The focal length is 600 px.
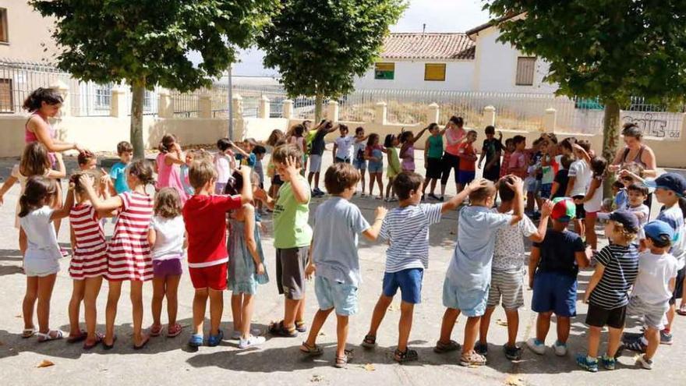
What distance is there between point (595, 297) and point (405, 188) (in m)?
1.58

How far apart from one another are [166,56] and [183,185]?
25.3 ft

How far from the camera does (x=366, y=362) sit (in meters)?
4.38

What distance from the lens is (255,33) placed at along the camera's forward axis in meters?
14.9

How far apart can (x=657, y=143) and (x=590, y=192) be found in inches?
531

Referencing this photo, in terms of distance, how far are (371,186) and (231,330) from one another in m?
6.70

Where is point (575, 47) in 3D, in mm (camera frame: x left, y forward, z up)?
(-3276, 8383, 2053)

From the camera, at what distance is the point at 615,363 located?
175 inches

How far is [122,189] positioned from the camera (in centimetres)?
656

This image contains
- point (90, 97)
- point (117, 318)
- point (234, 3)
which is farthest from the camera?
point (90, 97)

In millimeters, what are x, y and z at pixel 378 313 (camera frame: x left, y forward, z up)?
(-269, 4523, -918)

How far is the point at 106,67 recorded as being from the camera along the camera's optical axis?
1338cm

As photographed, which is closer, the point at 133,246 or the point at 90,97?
the point at 133,246

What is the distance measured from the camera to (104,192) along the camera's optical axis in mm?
4617

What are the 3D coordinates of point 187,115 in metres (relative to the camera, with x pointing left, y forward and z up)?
(5.48, 20.97, 2.72)

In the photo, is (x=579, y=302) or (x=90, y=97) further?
(x=90, y=97)

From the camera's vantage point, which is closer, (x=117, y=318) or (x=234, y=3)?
(x=117, y=318)

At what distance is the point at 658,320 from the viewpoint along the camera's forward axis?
4359mm

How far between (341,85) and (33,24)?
18804 millimetres

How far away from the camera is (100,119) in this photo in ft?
55.4

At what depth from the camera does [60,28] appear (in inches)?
533

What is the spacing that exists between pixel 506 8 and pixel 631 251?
19.5 ft

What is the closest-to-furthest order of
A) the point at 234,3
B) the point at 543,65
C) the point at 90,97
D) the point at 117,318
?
the point at 117,318 → the point at 234,3 → the point at 90,97 → the point at 543,65
